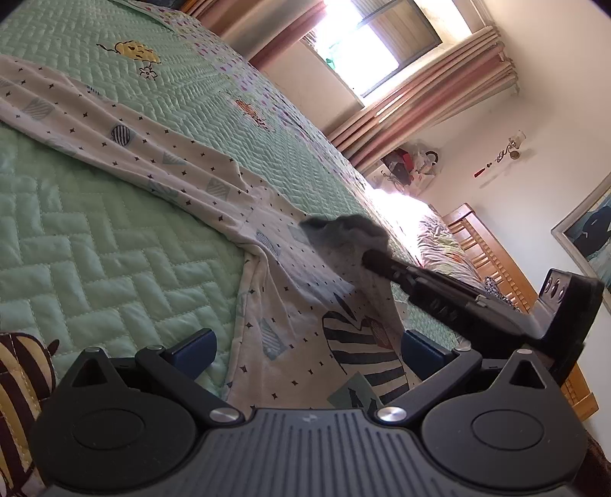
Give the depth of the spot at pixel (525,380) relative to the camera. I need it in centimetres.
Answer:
7.0 cm
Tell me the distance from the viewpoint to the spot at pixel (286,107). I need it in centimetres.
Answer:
107.8 cm
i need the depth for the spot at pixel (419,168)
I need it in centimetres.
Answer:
239.2 cm
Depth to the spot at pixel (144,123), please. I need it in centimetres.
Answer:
21.3 cm
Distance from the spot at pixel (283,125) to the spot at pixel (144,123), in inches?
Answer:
25.3 in
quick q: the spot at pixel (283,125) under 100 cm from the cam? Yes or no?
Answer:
Yes
